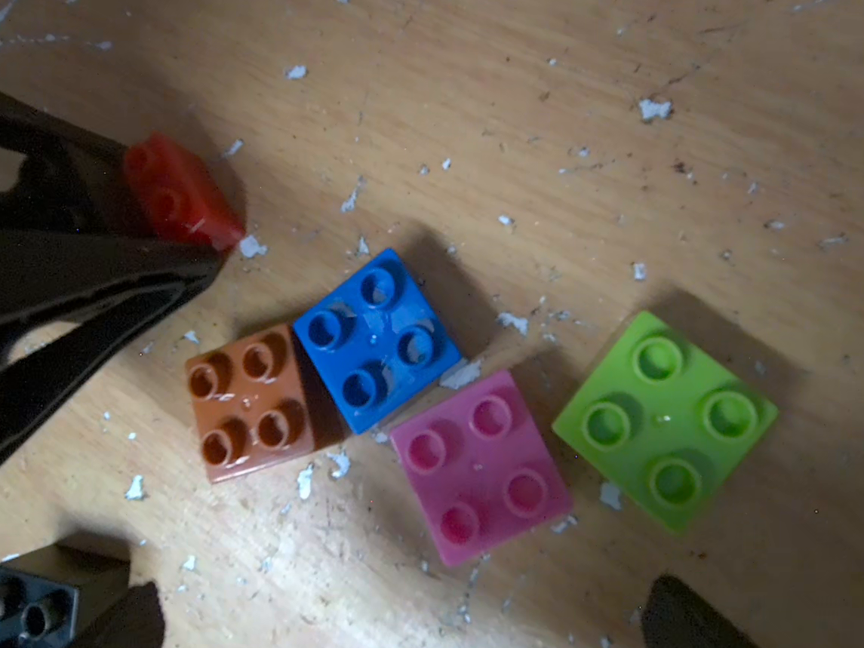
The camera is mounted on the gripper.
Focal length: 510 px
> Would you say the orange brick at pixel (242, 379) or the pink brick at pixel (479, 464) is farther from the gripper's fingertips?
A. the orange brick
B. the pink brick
A
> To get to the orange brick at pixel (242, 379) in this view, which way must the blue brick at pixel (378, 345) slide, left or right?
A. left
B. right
A
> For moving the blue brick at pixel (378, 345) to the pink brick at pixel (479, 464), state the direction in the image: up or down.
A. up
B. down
B
